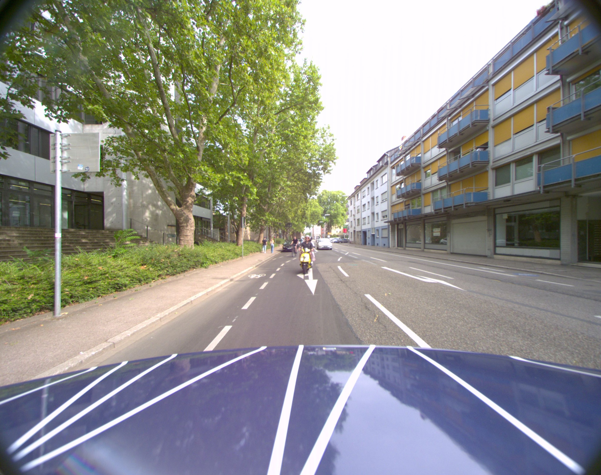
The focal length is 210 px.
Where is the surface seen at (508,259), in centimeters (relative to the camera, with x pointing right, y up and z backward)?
(1273, -123, -1302)

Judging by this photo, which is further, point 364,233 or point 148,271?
point 364,233

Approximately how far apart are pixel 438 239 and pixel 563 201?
16426 millimetres

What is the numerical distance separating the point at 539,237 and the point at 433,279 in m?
18.2

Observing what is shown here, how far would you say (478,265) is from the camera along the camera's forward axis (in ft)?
40.5

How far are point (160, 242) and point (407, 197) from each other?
26.5m

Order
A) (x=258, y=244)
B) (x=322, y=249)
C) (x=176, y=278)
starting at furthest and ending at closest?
(x=322, y=249) → (x=258, y=244) → (x=176, y=278)

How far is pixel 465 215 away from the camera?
54.0 ft

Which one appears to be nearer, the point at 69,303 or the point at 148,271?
the point at 69,303

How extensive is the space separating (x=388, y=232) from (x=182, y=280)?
29.0m

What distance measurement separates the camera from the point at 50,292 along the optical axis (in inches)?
154

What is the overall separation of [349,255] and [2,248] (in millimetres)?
20120

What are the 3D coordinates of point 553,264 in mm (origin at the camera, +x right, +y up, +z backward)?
(12779, -1234, -10725)

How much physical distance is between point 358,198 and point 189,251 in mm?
45252

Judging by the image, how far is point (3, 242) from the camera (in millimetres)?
8743

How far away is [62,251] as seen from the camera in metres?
9.99

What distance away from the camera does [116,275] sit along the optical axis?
19.4ft

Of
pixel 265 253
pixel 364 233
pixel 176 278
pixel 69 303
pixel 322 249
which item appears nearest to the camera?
pixel 69 303

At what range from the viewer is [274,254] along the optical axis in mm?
22796

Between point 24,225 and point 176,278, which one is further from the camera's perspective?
point 24,225

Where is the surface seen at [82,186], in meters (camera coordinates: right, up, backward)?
(-17.54, 4.25, -16.91)

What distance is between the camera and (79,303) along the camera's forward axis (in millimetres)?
4656

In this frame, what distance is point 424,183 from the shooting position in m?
22.0
